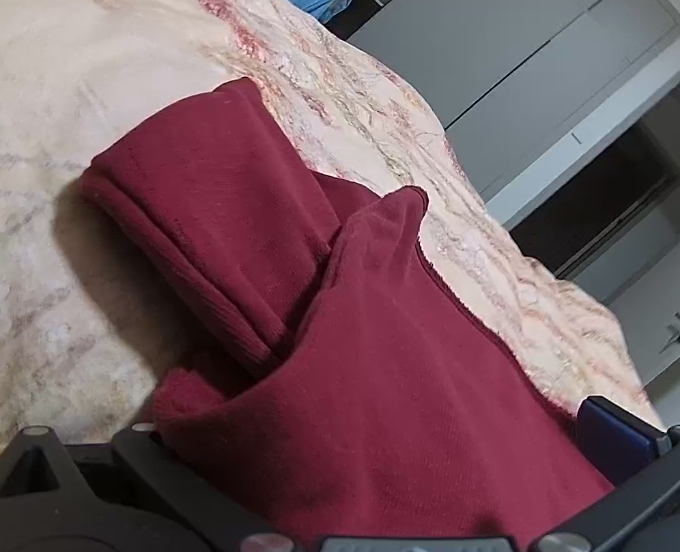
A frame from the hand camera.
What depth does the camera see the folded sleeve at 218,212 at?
15.8 cm
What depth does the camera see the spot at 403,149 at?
94.5 cm
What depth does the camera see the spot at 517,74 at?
269.3 cm
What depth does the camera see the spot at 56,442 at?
8.3 cm
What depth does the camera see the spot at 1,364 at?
9.9 cm
